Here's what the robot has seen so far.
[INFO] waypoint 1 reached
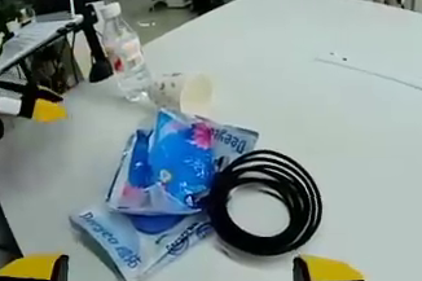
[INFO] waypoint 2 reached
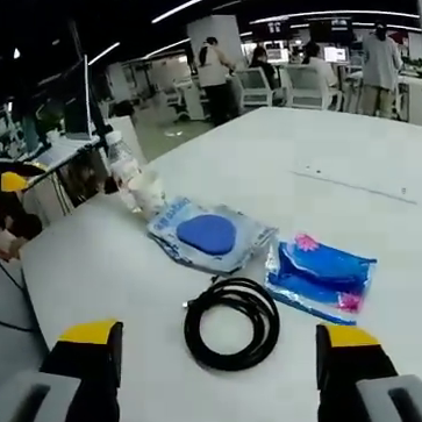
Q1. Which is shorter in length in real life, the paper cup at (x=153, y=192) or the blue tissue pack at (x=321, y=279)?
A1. the paper cup

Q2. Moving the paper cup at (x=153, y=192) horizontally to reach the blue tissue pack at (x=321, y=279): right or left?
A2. right

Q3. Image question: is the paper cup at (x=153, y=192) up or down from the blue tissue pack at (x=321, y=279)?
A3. up

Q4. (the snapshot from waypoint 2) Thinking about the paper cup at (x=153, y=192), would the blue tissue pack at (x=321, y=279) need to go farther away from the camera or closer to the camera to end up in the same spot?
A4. farther

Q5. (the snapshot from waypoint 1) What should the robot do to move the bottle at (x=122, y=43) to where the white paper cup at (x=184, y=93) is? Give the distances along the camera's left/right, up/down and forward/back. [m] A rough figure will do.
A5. 0.10 metres to the right, 0.09 metres down and 0.05 metres back

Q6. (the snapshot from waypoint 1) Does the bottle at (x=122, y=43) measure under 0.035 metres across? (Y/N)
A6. N

